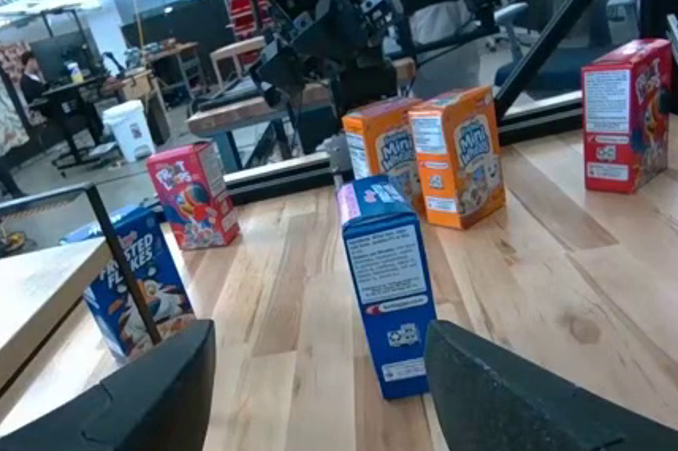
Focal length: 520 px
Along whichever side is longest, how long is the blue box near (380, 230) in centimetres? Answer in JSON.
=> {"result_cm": 14}
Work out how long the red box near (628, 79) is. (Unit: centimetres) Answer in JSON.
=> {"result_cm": 13}
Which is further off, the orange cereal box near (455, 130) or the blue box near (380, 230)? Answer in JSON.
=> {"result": "orange cereal box"}
